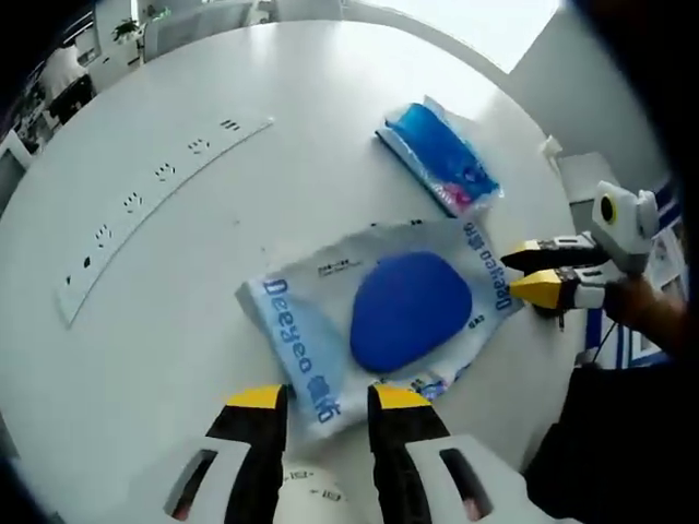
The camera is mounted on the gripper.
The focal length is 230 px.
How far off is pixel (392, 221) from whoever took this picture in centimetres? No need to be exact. 19
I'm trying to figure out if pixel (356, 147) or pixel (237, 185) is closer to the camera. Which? pixel (237, 185)
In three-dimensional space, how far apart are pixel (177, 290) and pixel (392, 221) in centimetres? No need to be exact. 18
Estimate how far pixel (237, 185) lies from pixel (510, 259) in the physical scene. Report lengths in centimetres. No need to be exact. 27
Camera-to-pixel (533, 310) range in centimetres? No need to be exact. 19
